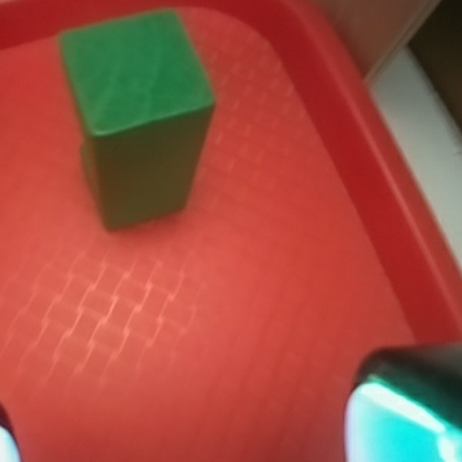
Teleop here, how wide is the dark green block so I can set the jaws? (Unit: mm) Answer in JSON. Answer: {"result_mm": 30}
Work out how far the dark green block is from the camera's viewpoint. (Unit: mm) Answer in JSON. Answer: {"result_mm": 102}
